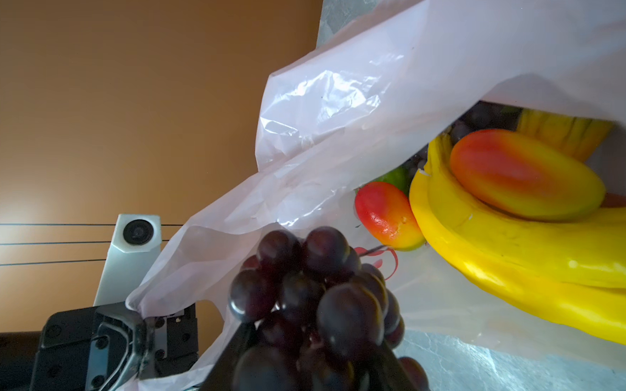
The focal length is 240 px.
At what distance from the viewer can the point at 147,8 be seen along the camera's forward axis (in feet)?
1.449

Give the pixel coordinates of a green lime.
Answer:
(396, 178)

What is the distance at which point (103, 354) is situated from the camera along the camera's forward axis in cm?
16.8

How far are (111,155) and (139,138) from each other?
2.27 inches

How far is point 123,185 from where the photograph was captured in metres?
0.489

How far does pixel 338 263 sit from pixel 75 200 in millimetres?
599

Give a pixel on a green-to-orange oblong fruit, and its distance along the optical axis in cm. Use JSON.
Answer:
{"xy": [387, 214], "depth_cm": 23.6}

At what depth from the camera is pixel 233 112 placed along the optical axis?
55.5 centimetres

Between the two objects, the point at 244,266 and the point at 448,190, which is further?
the point at 448,190

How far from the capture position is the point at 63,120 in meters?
0.423

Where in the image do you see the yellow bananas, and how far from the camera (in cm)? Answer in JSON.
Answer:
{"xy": [530, 251], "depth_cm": 14.4}

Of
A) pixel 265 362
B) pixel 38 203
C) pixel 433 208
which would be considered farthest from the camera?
pixel 38 203

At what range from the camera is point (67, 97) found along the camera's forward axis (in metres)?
0.418

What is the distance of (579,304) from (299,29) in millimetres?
654

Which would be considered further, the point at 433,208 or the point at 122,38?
the point at 122,38

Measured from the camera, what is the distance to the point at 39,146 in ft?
1.364

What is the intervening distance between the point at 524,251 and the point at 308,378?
153 mm

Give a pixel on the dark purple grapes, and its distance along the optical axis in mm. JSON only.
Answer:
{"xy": [310, 281], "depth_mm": 86}

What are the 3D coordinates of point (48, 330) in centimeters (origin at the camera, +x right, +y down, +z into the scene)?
(-18.2, 8.7, 16.2)

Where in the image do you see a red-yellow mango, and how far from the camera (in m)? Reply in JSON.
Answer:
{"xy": [523, 175], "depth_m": 0.147}

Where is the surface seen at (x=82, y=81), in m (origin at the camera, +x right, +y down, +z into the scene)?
(-0.416, -0.192, 0.423)

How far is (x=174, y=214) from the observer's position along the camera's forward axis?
547 millimetres
